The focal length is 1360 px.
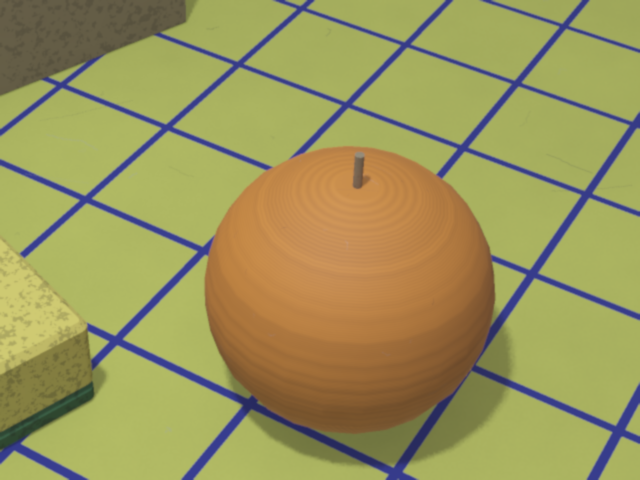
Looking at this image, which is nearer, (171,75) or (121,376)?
(121,376)

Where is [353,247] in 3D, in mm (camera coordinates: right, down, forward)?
(8, 2, 338)

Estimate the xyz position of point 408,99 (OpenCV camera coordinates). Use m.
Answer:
(0.033, -0.052, 0.504)

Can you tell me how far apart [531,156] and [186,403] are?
165mm

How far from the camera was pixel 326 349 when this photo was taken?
1.107 feet

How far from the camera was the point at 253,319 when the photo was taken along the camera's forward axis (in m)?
0.344

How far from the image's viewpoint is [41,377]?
367 mm

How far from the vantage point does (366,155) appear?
36.3 centimetres

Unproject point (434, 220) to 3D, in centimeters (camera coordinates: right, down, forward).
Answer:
(2.9, -0.5, 34.8)

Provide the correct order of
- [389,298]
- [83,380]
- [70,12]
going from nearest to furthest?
[389,298] < [83,380] < [70,12]

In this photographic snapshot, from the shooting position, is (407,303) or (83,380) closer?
(407,303)

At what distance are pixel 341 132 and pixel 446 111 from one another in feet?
0.137

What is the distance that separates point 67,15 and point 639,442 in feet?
0.836

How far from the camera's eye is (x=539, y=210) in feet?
1.508

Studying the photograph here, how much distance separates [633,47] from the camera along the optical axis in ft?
1.761

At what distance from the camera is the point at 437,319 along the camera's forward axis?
1.121ft

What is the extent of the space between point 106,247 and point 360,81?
0.129 meters

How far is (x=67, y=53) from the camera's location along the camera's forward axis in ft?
1.656

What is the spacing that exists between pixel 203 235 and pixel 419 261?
0.398 feet

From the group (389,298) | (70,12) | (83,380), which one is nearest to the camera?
(389,298)

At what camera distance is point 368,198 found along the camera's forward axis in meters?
0.346

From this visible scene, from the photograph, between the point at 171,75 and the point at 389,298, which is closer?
the point at 389,298

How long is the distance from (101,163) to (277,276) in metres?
0.149
